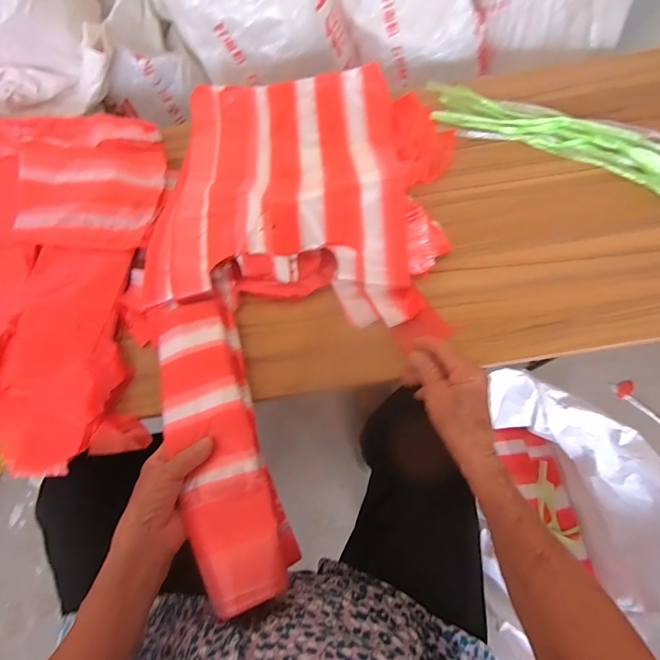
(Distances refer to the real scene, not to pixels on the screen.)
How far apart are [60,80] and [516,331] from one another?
85.5 centimetres

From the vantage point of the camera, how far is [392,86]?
0.77 m

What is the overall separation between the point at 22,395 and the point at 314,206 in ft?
1.35

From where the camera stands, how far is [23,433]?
1.371 ft

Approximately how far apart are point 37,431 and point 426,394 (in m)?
0.44

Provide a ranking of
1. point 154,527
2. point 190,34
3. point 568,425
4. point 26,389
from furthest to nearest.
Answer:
point 190,34
point 568,425
point 26,389
point 154,527

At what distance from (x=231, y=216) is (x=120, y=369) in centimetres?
23.6

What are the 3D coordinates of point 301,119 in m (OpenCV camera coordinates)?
(-0.043, -0.324, 0.542)

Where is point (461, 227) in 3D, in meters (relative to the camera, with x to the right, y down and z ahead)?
(0.184, -0.146, 0.510)

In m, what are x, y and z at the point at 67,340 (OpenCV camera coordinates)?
(-0.320, 0.012, 0.438)

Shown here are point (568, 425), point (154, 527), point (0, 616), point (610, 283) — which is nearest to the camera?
point (154, 527)

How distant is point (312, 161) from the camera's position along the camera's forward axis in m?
0.52

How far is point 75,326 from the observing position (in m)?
0.45

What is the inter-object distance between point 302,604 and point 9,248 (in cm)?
56.2

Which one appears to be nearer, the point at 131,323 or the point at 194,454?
the point at 194,454

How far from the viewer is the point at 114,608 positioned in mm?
315

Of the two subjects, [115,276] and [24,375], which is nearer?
[24,375]

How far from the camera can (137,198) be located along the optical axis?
51.3cm

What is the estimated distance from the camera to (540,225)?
0.51 m

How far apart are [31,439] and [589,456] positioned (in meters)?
0.71

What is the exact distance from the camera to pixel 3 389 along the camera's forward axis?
426 millimetres

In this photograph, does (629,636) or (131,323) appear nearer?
(629,636)

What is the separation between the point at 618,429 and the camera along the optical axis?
1.562 ft
